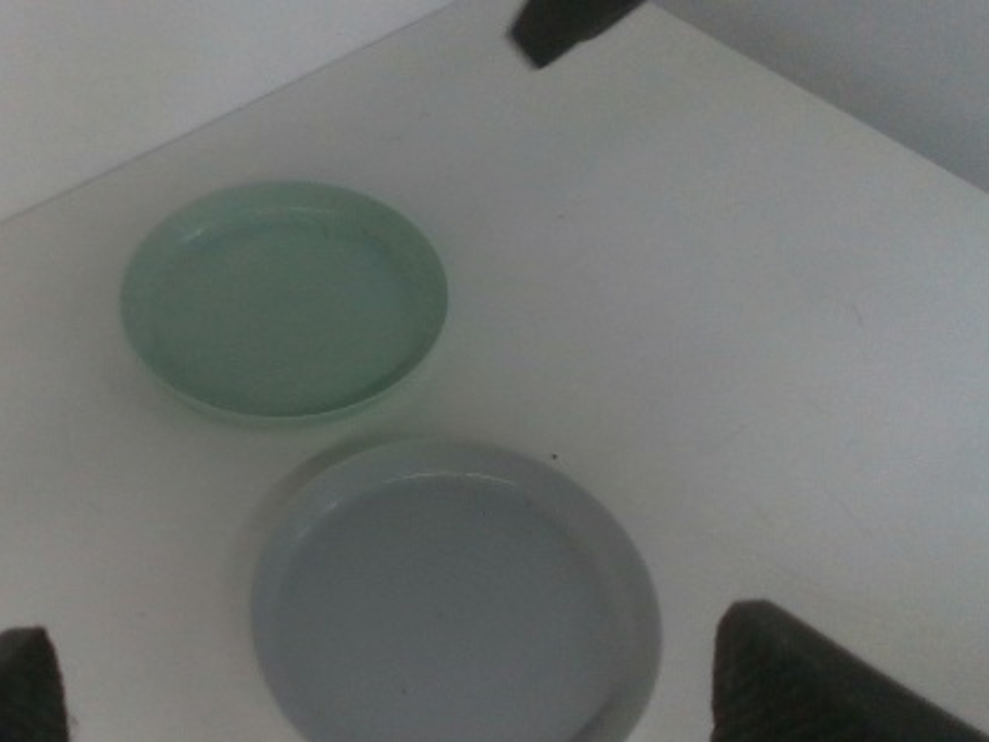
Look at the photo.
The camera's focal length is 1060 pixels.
For the mint green bowl, the width is 191 mm.
The distance between the lens and the mint green bowl is 676 mm.
